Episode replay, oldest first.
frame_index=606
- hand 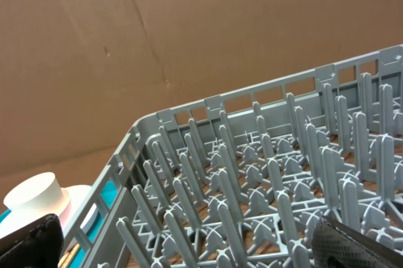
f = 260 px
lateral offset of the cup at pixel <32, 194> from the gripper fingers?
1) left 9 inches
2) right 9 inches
1) left 9 inches
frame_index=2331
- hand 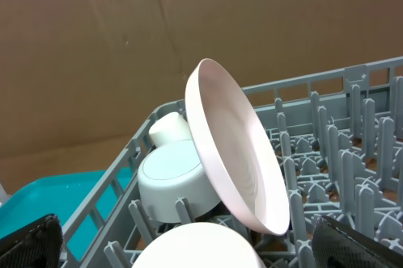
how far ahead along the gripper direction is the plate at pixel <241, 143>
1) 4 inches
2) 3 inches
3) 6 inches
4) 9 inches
4) 9 inches
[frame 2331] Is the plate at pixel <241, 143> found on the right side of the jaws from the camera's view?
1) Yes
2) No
1) Yes
